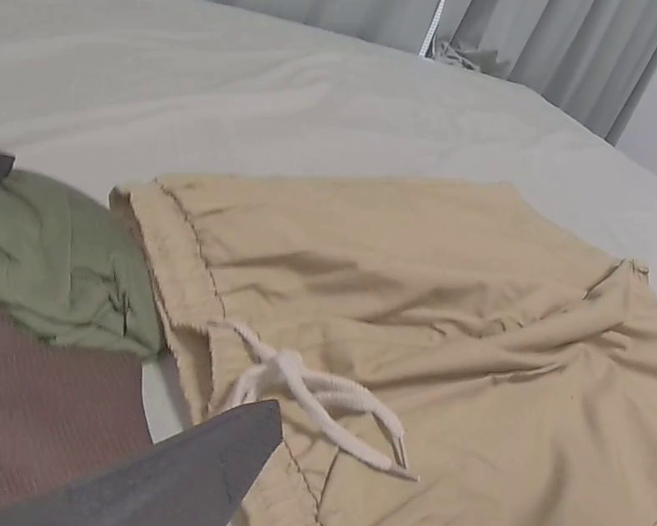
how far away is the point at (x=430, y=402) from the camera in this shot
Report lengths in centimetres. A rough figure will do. That's 25 cm.
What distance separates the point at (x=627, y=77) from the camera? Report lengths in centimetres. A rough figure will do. The depth is 160 cm.
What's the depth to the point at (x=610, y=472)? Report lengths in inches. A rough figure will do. Close to 9 in.
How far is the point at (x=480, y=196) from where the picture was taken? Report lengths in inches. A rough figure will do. The depth is 20 in.
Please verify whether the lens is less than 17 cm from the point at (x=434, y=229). no
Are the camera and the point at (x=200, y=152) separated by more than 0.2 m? yes
